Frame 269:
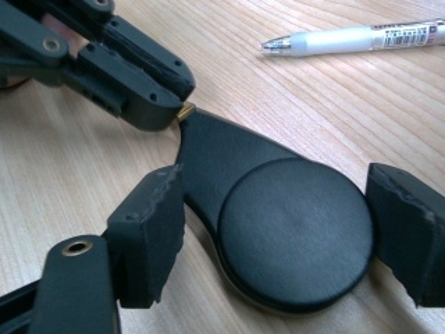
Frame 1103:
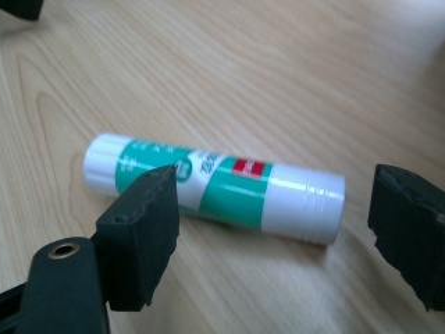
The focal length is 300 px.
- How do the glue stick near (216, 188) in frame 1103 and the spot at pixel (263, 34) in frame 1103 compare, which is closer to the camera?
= glue stick near (216, 188) in frame 1103
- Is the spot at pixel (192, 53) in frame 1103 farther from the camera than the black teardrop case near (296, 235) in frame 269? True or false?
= True
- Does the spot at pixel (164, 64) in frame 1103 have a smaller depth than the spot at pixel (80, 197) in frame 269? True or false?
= False
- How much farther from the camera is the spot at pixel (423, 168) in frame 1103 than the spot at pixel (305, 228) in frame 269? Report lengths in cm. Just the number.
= 4.4
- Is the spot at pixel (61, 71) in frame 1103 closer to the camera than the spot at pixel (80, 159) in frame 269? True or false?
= False
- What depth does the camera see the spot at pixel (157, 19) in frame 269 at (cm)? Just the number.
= 19.8
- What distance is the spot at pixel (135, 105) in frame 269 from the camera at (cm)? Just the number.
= 12.2
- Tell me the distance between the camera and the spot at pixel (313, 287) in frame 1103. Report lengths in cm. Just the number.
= 10.4
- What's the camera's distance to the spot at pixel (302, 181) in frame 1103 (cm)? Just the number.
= 10.1
